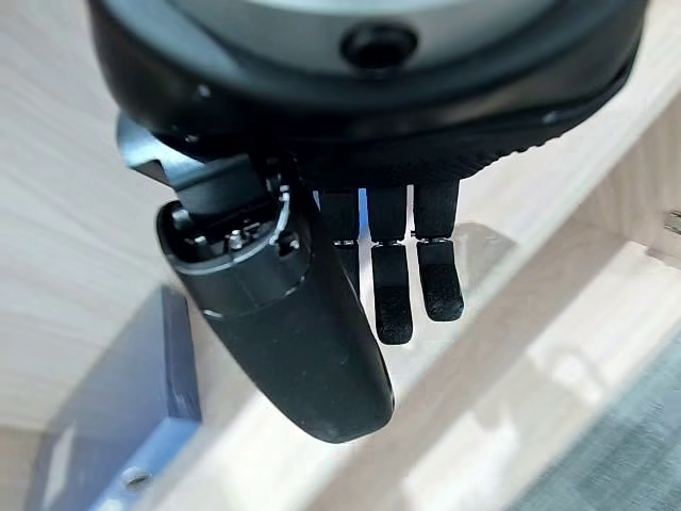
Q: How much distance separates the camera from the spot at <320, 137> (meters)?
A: 0.057
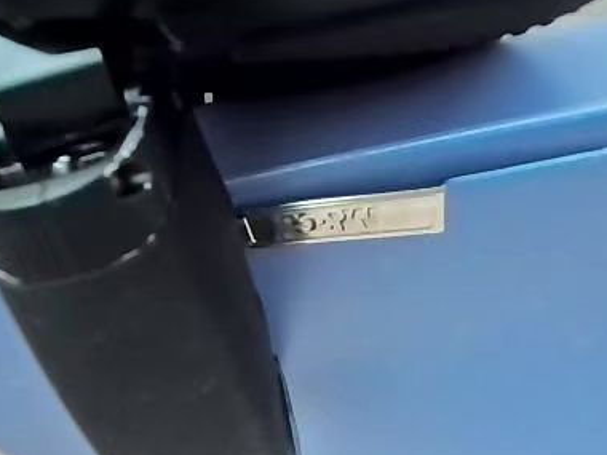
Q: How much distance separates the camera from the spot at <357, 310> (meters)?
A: 0.097
